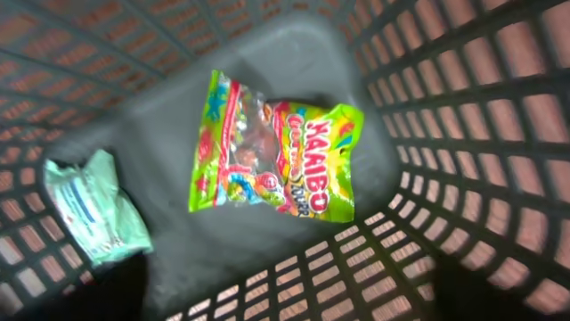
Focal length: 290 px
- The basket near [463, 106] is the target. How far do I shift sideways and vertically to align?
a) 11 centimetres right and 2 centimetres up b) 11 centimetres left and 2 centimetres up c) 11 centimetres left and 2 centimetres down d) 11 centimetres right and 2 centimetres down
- a
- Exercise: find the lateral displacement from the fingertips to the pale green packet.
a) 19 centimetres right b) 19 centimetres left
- b
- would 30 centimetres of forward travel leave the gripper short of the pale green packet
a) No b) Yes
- a
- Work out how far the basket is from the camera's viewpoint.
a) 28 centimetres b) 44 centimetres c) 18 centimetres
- c
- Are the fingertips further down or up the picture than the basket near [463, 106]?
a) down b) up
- a
